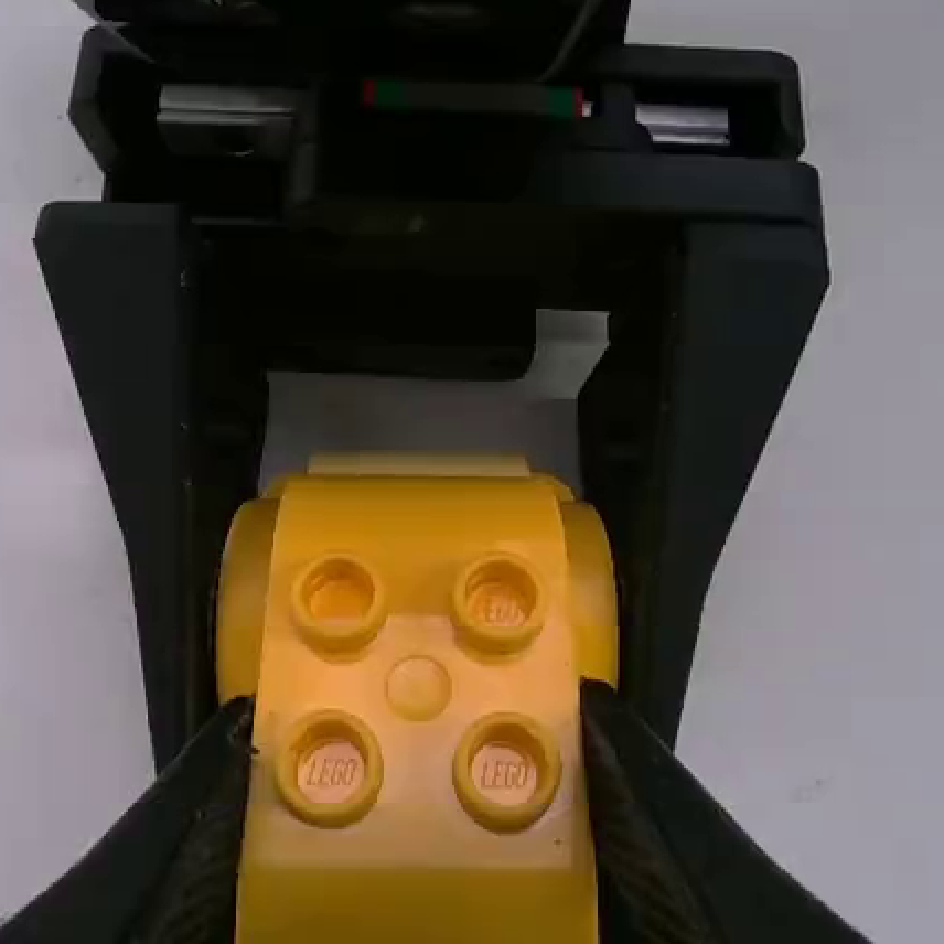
alignment offset from the gripper's centerline to the yellow block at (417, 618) (cm): left: 0.0 and up: 1.5
